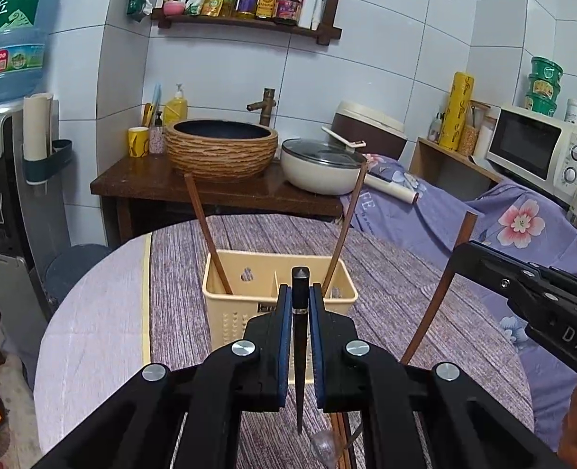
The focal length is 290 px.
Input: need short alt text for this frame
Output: Robot gripper over a kitchen table
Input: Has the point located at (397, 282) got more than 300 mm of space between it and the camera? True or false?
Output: True
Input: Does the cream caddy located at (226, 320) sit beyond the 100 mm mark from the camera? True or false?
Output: True
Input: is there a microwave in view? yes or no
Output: Yes, on the right
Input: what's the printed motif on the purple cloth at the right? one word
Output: Flower
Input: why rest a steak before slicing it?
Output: So it keeps more juice
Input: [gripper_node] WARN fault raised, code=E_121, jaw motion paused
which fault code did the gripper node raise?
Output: The gripper node raised fault code E_121.
